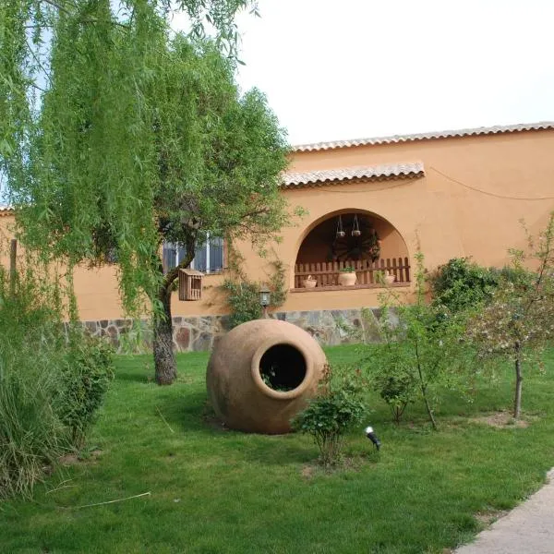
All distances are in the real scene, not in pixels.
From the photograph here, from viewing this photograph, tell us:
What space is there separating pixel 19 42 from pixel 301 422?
3626 mm

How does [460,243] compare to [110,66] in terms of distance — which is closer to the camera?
[110,66]

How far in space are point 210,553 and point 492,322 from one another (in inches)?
158

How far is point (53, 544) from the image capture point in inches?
172

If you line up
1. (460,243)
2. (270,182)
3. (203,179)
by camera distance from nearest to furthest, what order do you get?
(203,179), (270,182), (460,243)

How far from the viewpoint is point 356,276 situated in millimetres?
14680

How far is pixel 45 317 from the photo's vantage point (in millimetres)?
4609

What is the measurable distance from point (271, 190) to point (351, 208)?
4.32 meters

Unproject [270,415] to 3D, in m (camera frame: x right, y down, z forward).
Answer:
(-0.07, 1.39, 6.69)

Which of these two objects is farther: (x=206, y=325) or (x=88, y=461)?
(x=206, y=325)

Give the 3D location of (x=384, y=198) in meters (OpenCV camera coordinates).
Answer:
(2.33, -1.69, 14.42)

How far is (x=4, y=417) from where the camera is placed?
525 cm

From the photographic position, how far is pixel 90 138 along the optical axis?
385 cm

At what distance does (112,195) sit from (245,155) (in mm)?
6189

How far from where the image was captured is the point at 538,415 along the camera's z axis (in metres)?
6.96

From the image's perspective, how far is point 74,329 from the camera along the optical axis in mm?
4676

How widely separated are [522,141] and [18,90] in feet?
41.9

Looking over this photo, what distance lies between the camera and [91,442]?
663 centimetres

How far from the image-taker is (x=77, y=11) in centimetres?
421

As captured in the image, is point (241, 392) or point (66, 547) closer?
point (66, 547)

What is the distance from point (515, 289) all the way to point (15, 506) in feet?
17.5

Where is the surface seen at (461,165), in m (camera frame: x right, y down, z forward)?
(4.00, -2.42, 14.44)

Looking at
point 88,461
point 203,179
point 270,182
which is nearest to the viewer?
point 88,461
